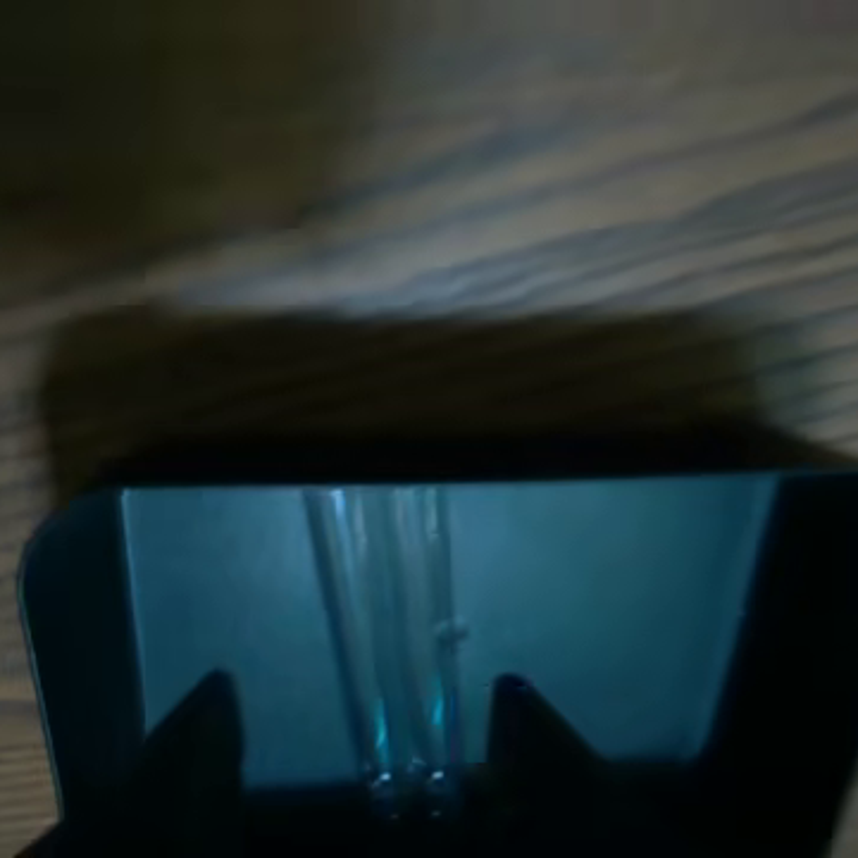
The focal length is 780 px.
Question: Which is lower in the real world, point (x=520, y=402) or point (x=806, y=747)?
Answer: Point (x=520, y=402)

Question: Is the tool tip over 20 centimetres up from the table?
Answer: Nope

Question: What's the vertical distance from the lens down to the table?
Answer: 16.7 centimetres

